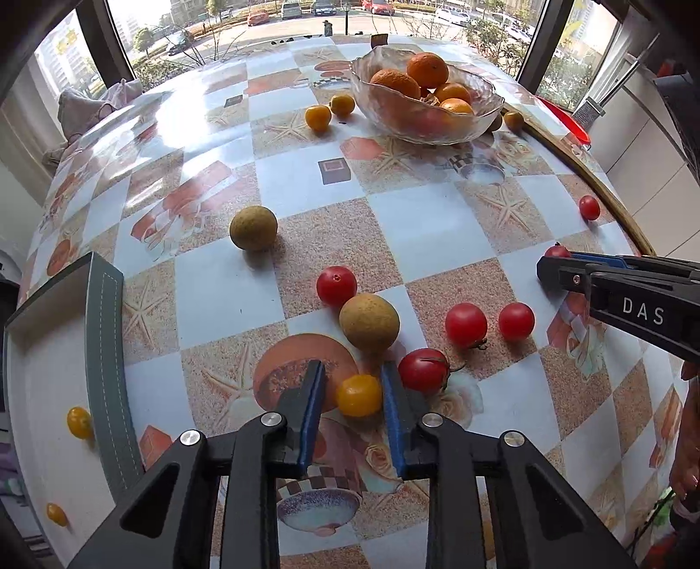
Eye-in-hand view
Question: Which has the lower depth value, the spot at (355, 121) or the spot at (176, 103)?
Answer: The spot at (355, 121).

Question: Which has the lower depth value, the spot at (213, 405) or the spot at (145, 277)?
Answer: The spot at (213, 405).

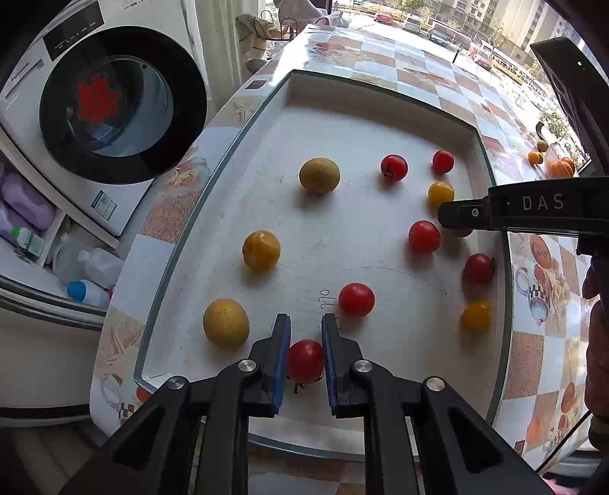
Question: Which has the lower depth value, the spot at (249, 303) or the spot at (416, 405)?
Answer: The spot at (416, 405).

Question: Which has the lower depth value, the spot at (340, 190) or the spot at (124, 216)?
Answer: The spot at (340, 190).

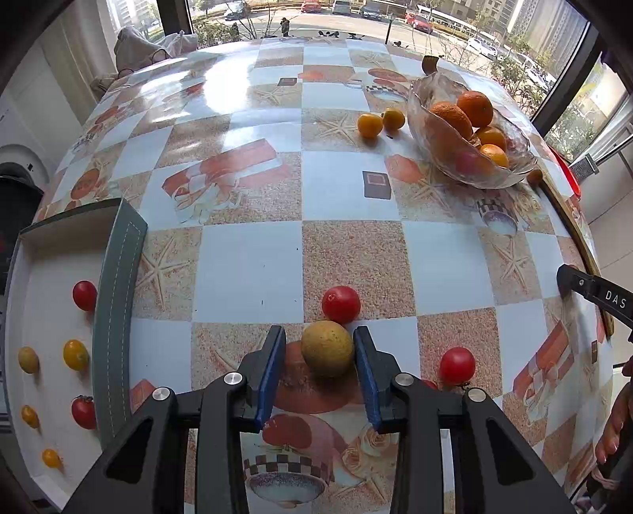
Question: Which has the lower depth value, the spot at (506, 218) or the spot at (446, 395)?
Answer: The spot at (446, 395).

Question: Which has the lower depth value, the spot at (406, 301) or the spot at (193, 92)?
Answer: The spot at (406, 301).

